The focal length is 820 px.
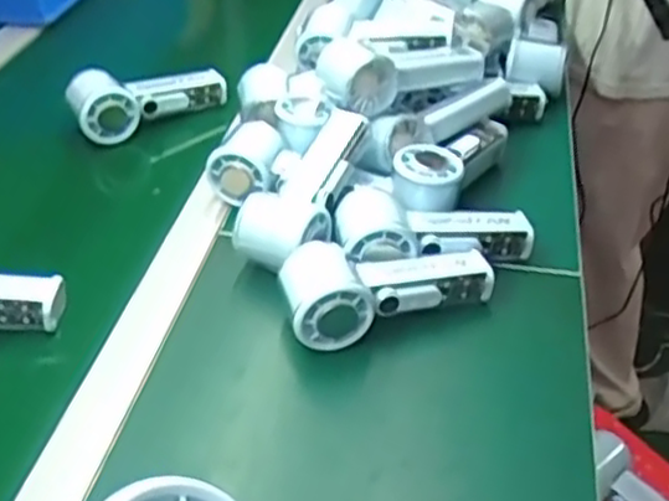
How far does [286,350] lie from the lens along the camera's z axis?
57.7 centimetres

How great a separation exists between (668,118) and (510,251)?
1.707 ft

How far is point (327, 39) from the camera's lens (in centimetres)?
81.1

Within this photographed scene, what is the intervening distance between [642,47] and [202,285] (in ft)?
2.098

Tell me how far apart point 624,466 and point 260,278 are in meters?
0.431

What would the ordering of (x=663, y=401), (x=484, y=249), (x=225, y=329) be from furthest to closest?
(x=663, y=401), (x=484, y=249), (x=225, y=329)

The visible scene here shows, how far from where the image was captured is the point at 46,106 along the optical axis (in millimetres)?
1246

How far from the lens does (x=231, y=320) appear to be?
23.65 inches

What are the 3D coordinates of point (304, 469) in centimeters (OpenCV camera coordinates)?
(-1.8, 13.2, 49.3)

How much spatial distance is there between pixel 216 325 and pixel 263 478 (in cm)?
13.9

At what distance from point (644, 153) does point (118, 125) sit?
68.3 cm

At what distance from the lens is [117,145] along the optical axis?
84.3cm

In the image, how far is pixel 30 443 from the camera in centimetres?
59.8

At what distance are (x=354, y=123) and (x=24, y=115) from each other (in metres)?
0.717

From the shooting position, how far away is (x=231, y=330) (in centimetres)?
59.1

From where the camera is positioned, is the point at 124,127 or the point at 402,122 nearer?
the point at 402,122

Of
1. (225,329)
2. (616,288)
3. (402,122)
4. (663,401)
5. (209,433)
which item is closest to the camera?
(209,433)

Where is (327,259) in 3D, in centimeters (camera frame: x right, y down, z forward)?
(-0.5, 0.7, 58.5)

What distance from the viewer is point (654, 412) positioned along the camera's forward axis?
1.574m

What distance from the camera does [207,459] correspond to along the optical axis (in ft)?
1.630

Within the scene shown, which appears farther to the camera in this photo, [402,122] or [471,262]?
[402,122]

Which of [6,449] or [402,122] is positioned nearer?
[6,449]

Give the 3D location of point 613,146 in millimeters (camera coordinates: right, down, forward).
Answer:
(366, -136, 1063)
